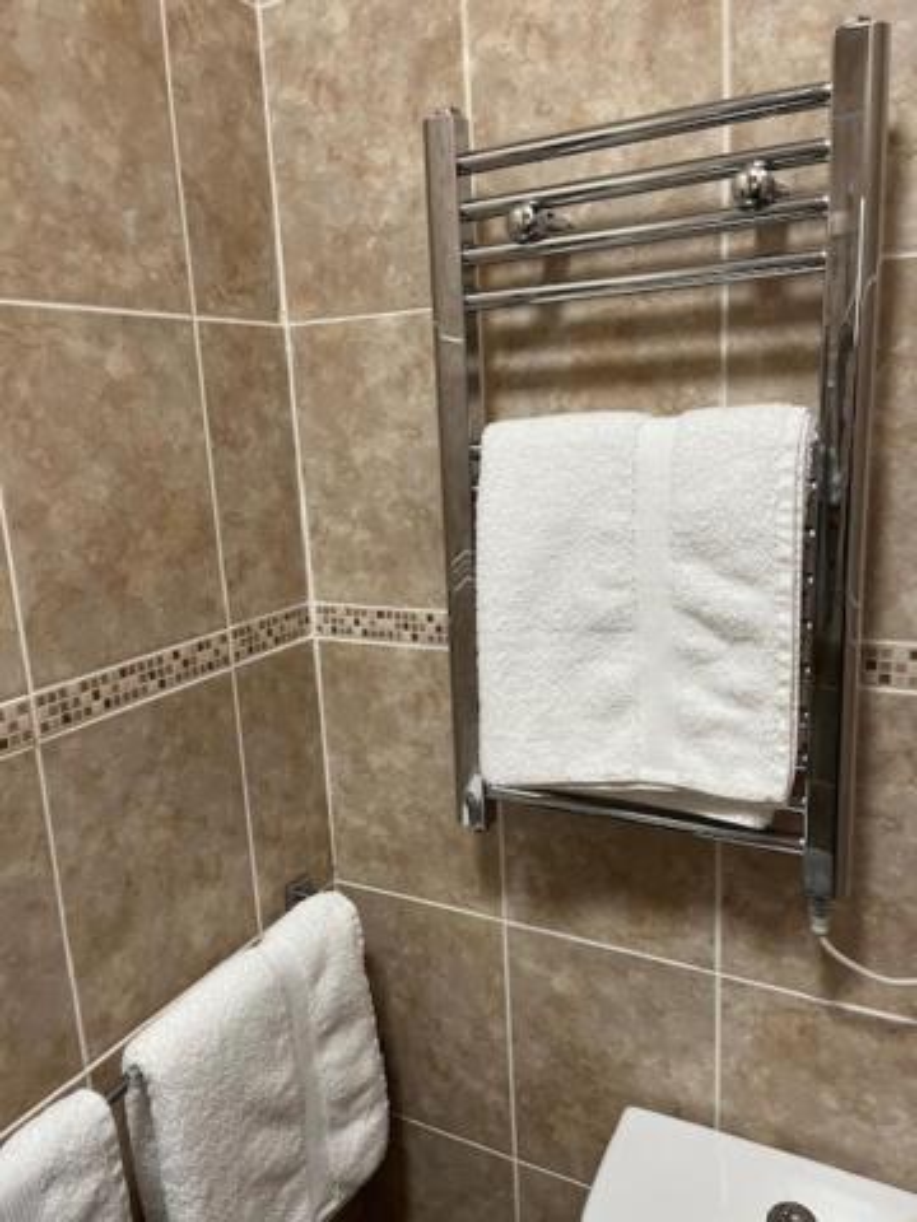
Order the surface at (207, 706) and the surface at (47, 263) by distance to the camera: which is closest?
The surface at (47, 263).

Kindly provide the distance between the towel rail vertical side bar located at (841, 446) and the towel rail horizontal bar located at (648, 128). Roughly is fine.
320 millimetres.

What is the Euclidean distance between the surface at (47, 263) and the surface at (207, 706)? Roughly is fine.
464 millimetres.

